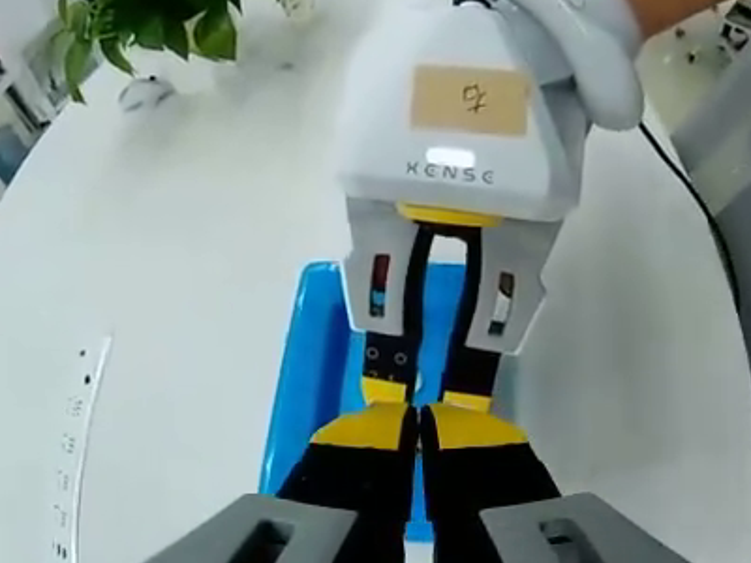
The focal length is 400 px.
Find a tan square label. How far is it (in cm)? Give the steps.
Position in the image: (459, 100)
Edges: (414, 95), (528, 103)
Span in the image = √((528 − 414)² + (103 − 95)²) = 114 px
Actual span ≈ 2.5 cm
Depth = focal length × actual span / span in the image = 400 × 2.5 / 114 = 8.8 cm
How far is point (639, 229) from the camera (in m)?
0.308
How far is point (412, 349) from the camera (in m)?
0.165
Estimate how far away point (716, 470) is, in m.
0.181
